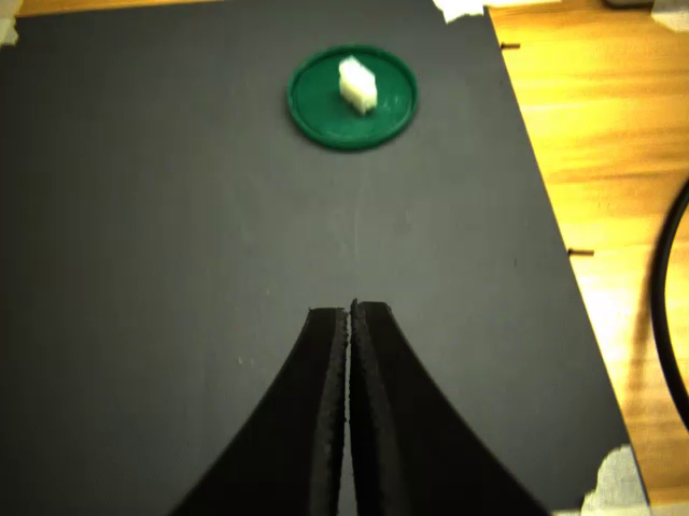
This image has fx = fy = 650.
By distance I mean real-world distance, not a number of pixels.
Measured point to point, the spot at <444, 332> and the spot at <645, 178> are 0.153 metres apart.
The distance from the camera to the spot at <545, 215> is 0.366 metres.
distance from the spot at <307, 281> to the spot at <522, 335> is roughly 0.115 metres
Checking the spot at <444, 332> against the spot at <36, 157>, the farther from the camera turns out to be the spot at <36, 157>.
